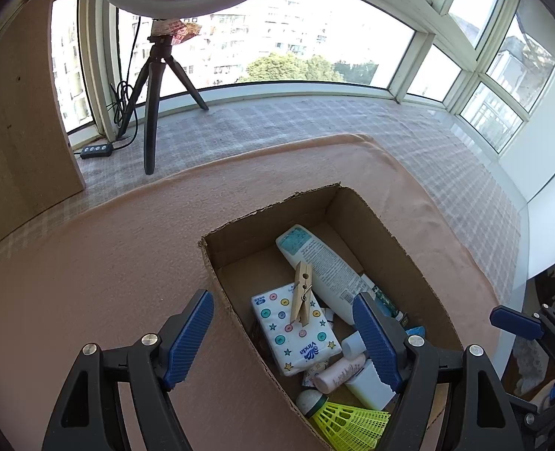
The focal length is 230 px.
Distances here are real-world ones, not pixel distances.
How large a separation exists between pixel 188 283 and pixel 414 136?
66.3 centimetres

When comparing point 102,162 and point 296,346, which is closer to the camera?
point 296,346

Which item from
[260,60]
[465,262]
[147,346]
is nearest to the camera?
[147,346]

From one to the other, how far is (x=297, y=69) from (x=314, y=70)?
5.6cm

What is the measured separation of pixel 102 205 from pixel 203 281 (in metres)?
0.176

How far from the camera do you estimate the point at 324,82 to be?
0.554 metres

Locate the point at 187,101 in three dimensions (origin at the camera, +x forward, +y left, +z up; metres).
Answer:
(0.382, 0.180, 0.247)

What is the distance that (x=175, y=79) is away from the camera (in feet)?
1.162

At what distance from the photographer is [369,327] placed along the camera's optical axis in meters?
0.088

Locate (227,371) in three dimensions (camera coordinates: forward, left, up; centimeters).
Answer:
(17.5, 4.7, -13.3)

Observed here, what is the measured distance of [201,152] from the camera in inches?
12.87

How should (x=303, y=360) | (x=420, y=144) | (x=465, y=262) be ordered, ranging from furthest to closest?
(x=420, y=144), (x=465, y=262), (x=303, y=360)

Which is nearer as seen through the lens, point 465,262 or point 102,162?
point 102,162

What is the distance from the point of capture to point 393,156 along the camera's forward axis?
41.0 cm

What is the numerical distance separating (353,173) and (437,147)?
1.443ft

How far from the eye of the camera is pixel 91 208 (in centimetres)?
23.1

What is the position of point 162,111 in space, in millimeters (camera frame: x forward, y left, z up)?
(360, 222, 220)

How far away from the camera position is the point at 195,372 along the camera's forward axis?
16.8 centimetres

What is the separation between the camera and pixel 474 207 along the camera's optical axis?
427 millimetres

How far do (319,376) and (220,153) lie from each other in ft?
1.033

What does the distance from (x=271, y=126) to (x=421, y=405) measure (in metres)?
0.433

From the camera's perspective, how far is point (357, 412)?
13.2 cm

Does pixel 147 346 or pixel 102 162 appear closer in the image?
pixel 147 346
